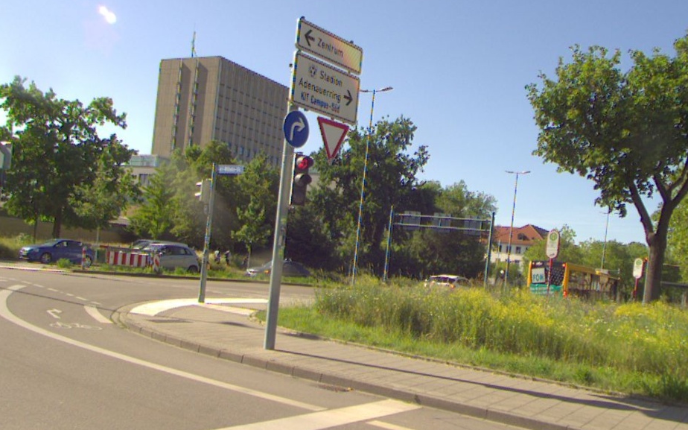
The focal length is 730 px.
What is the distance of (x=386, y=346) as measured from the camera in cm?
1341

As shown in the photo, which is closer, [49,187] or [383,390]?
[383,390]

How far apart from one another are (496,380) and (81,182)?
44994 millimetres

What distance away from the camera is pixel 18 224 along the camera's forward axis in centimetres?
6349

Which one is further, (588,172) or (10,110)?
(10,110)

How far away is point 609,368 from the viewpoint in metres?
12.4

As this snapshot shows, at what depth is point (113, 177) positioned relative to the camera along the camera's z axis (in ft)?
179

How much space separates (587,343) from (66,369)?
8910mm

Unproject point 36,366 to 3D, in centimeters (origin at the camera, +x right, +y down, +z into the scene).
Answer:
(-374, 177, 884)

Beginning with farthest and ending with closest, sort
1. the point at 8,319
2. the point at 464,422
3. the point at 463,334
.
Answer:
1. the point at 463,334
2. the point at 8,319
3. the point at 464,422

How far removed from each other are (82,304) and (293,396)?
9304 mm

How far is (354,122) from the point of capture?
13.1 m

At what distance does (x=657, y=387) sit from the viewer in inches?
432

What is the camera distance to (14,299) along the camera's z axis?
52.2ft

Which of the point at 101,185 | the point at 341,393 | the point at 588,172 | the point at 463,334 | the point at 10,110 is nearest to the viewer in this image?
the point at 341,393

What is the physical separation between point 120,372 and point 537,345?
7696 millimetres

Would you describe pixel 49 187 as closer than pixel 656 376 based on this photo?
No

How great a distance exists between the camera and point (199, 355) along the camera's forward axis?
38.2ft

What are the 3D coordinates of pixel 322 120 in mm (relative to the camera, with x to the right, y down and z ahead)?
(-361, -1511, 12520)

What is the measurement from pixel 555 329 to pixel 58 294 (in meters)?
11.5

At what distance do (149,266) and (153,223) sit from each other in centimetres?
3356

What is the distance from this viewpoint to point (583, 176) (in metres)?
25.8

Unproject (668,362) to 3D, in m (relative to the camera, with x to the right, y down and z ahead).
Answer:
(5.52, 2.42, 12.27)
